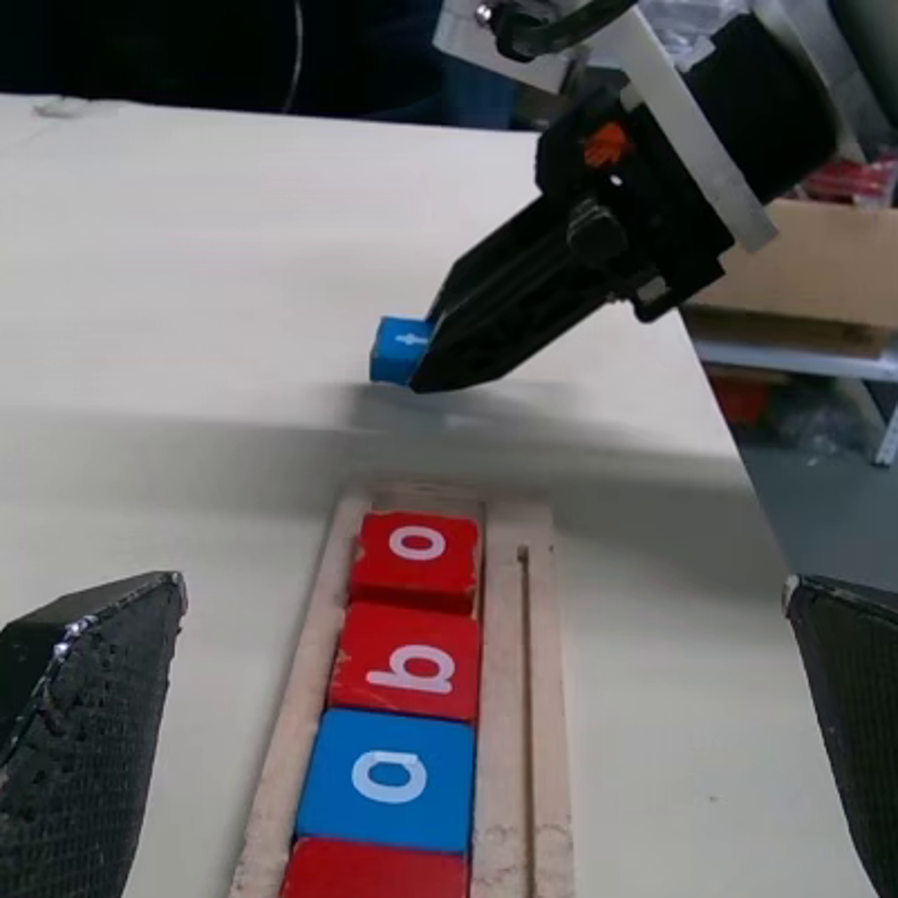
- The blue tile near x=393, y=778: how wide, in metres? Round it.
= 0.03
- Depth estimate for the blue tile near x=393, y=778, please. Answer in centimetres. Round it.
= 17
